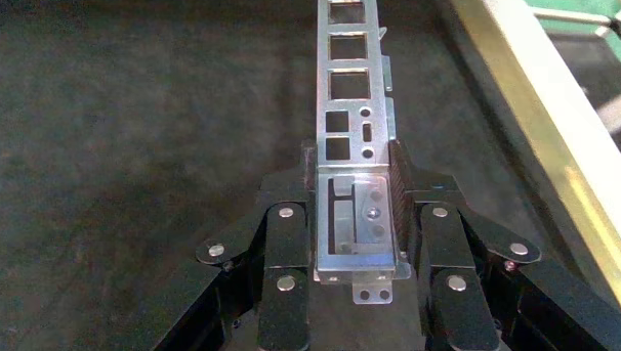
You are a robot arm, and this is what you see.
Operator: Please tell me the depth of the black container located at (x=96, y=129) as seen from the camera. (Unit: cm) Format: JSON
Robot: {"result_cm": 19.2}
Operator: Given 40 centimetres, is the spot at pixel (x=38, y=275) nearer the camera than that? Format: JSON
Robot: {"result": true}
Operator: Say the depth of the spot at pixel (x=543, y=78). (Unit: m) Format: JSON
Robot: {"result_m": 0.433}
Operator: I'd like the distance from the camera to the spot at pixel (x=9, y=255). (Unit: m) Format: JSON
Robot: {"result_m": 0.160}
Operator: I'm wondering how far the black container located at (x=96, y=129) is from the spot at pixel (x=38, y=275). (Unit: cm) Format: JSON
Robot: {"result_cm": 6.3}
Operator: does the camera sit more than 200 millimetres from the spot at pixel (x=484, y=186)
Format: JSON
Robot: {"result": true}
